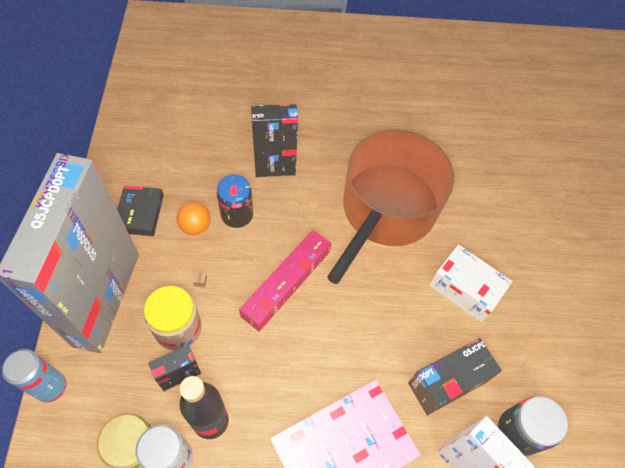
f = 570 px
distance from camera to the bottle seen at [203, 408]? 79.2cm
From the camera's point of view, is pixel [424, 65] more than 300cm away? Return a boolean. false
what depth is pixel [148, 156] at 119.5cm
